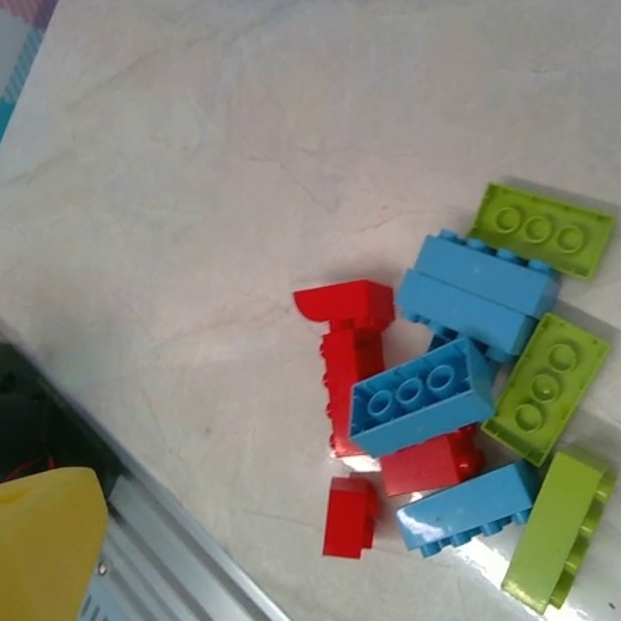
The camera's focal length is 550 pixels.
Suppose someone at the camera is told the light blue brick located at [434, 395] is leftward of the lime green lego located at [544, 228]. Were they told the truth? yes
If the arm swaps the places of the light blue brick located at [434, 395] and the lime green lego located at [544, 228], which way does the light blue brick located at [434, 395] travel in the image, left or right? right
If the picture loses rows of pixels from its bottom, does the light blue brick located at [434, 395] outlast the red lego located at [353, 507]? yes
